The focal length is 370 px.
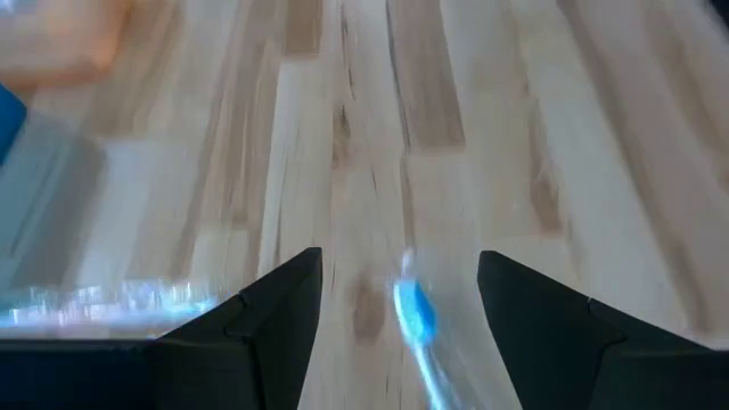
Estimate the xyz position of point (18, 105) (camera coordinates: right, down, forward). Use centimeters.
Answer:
(-29.0, -8.6, 30.5)

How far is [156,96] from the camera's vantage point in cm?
30.0

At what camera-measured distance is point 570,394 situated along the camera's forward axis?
0.066m

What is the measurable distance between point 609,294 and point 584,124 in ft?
0.358

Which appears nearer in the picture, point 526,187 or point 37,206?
point 526,187

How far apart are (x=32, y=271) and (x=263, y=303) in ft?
0.857

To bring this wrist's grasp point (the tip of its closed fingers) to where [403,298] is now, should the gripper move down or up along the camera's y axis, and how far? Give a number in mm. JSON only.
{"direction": "down", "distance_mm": 30}

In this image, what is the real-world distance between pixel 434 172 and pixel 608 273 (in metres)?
0.109

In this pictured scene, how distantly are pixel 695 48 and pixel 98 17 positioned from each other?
0.466m

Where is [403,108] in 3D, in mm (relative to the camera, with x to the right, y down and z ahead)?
(26, -70, 259)

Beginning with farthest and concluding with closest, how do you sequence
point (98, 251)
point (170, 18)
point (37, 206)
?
1. point (170, 18)
2. point (37, 206)
3. point (98, 251)

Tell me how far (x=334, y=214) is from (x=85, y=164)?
0.662 feet

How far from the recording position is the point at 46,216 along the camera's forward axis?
0.848 ft

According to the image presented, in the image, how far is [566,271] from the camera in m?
0.194

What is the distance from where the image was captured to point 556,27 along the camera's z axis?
0.275m

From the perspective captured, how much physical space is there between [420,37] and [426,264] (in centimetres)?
18.6

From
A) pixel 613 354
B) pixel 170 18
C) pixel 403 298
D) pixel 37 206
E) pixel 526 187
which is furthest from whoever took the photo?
pixel 170 18

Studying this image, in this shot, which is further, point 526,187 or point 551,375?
point 526,187

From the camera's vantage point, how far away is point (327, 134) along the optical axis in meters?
0.257

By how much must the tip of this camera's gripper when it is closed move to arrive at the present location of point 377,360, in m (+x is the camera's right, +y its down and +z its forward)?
(-0.005, 0.058, 0.077)

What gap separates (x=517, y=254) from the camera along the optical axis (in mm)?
201

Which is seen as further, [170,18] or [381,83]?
[170,18]

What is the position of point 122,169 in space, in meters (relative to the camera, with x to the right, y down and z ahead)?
(-0.180, -0.029, 0.269)

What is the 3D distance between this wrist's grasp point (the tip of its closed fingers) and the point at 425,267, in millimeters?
99

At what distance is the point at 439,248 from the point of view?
0.686 ft

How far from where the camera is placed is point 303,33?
0.310 m

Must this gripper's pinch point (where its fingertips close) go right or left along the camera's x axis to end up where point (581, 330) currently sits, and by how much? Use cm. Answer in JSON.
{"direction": "right", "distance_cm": 2.7}
